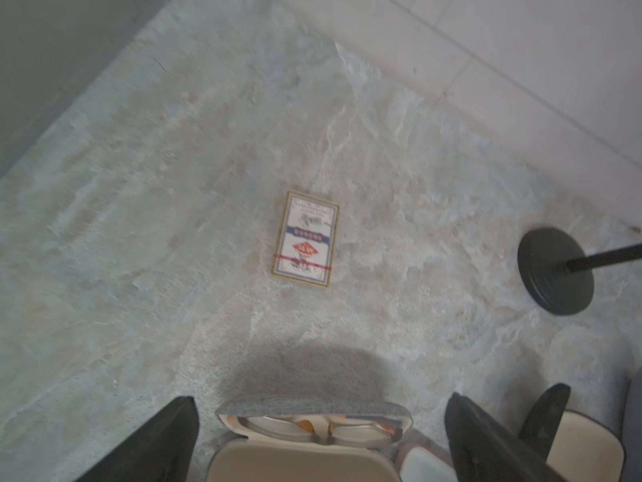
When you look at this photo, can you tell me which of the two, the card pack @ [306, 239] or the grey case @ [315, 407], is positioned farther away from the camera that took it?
the card pack
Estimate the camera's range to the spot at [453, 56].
0.362m
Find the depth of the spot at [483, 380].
0.294m
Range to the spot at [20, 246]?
0.226m
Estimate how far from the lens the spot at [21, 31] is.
0.265m
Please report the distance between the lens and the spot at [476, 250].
0.345m
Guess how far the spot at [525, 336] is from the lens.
0.325m
